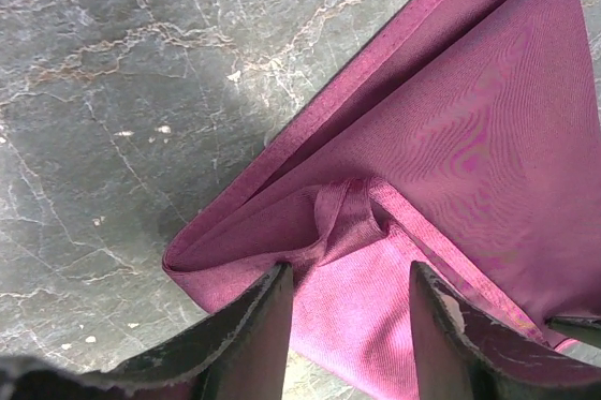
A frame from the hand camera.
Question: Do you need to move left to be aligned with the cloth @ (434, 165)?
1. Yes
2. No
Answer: 2

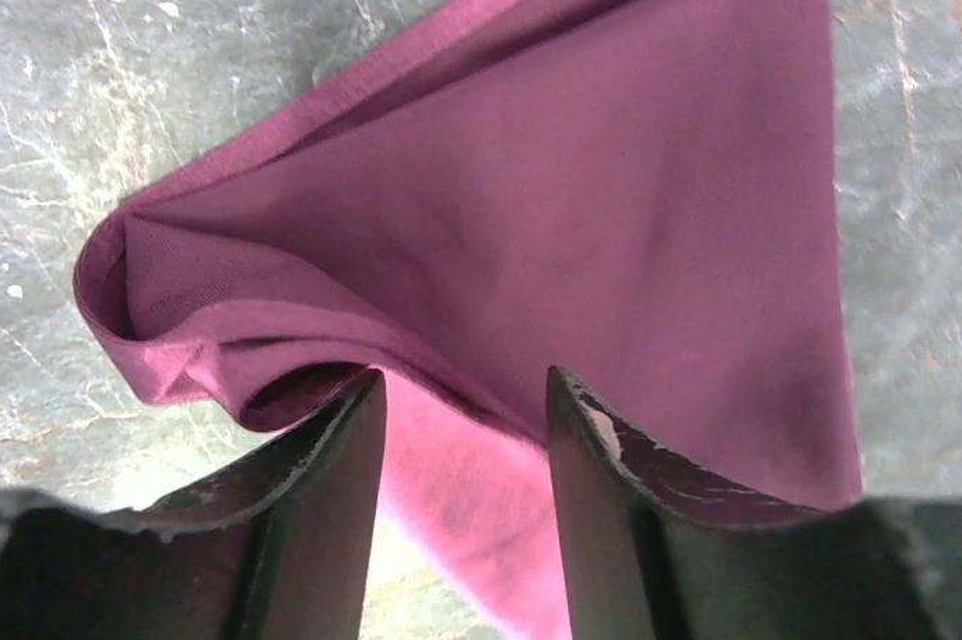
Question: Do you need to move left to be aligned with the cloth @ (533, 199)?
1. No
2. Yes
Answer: 1

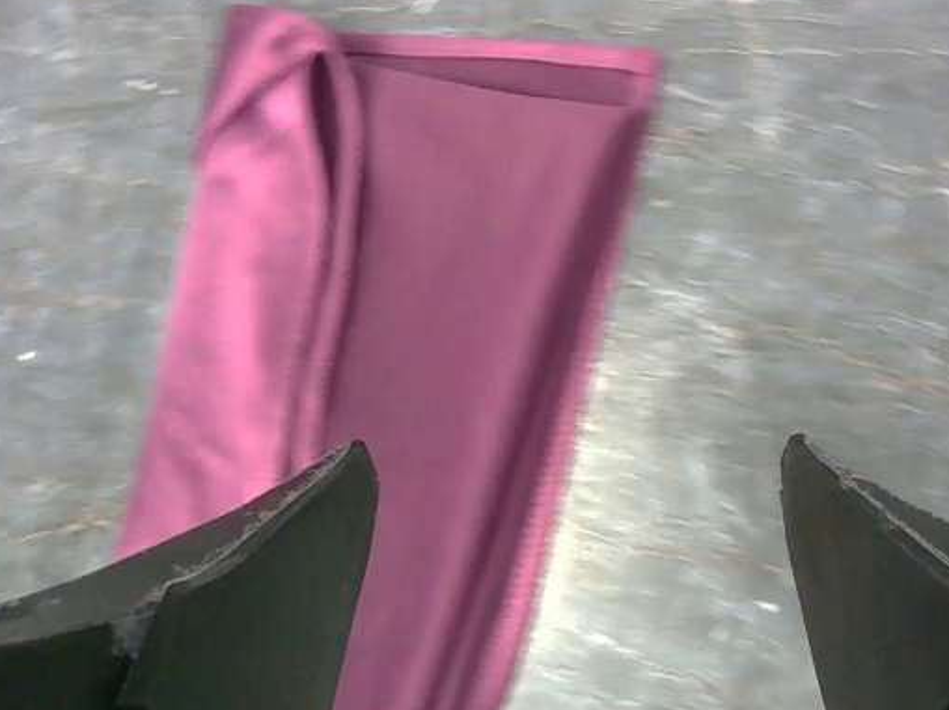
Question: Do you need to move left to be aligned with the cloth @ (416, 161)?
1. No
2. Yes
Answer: 2

